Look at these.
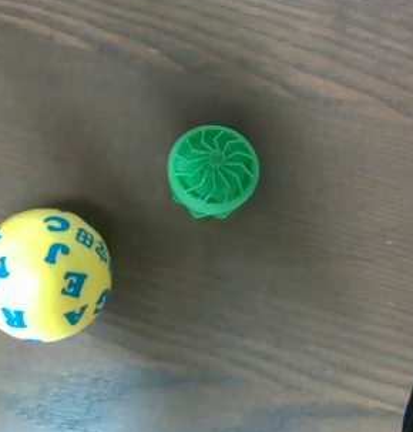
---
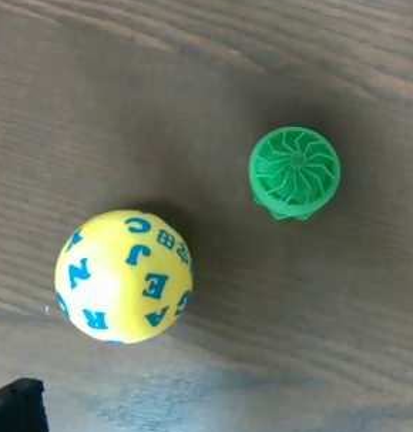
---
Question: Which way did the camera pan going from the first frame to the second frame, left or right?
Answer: Left.

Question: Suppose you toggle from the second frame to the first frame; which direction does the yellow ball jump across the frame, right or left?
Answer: Left.

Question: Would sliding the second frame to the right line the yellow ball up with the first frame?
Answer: No.

